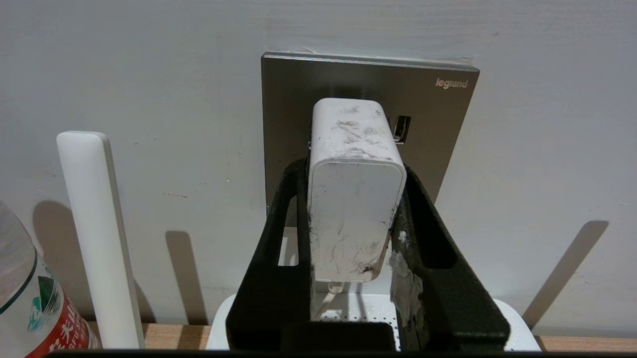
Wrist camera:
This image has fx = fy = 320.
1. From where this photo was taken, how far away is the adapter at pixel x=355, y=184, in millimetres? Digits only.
100
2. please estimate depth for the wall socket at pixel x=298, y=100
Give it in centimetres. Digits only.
14.2
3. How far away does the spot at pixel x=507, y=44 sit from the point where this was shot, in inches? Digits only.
5.7
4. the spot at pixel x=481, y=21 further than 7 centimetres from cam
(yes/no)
Yes.
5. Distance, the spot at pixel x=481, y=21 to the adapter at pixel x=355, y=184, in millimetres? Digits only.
99
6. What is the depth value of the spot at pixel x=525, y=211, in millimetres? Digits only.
194
